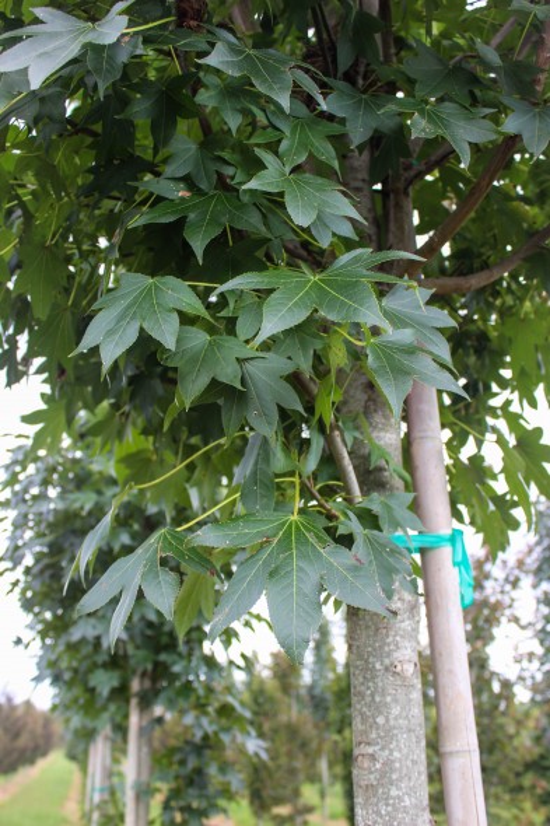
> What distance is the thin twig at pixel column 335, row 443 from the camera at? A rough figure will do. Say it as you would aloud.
one hundred twelve centimetres
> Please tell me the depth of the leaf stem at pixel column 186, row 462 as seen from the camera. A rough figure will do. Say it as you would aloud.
one hundred eighteen centimetres
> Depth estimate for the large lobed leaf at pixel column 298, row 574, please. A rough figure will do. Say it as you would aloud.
ninety-three centimetres
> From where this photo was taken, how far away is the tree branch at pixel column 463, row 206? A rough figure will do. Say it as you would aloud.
one hundred thirteen centimetres
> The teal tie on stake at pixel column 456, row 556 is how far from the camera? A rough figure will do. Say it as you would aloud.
one hundred seventeen centimetres
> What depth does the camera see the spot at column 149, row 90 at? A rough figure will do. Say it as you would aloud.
one hundred seven centimetres
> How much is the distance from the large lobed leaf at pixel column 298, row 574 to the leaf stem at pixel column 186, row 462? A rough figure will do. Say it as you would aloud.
twenty-seven centimetres
